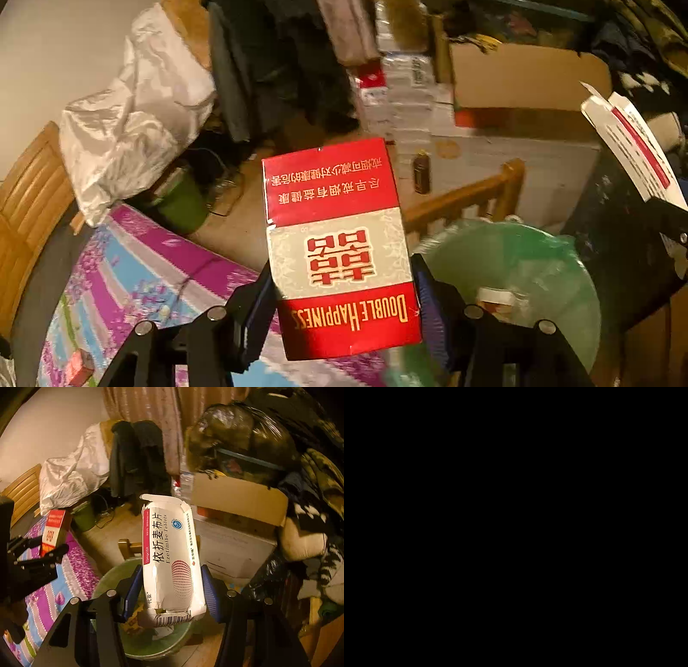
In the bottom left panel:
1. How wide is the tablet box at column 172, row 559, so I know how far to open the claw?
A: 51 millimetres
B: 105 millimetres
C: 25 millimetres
A
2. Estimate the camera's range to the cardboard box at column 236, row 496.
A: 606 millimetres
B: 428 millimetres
B
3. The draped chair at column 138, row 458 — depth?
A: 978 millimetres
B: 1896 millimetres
A
